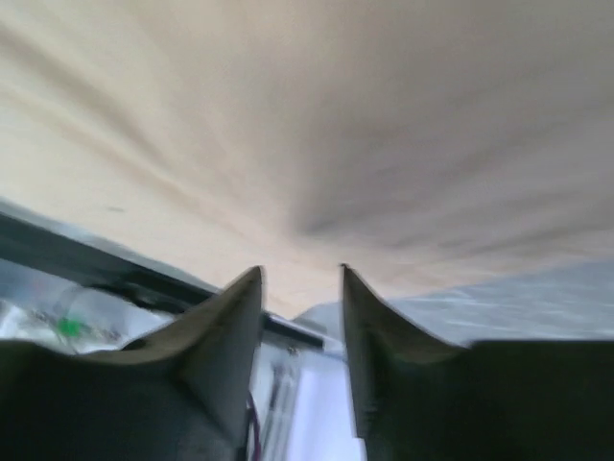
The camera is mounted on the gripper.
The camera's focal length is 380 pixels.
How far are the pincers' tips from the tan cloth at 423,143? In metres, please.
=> 0.072
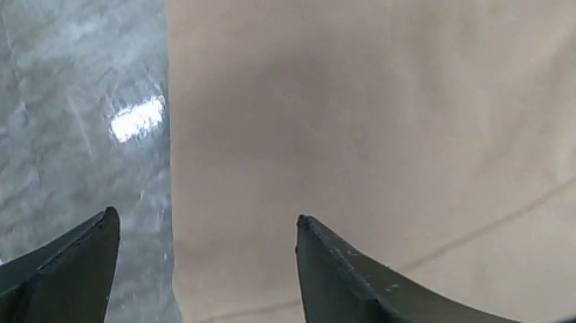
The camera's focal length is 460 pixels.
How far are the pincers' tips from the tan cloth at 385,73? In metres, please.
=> 0.100
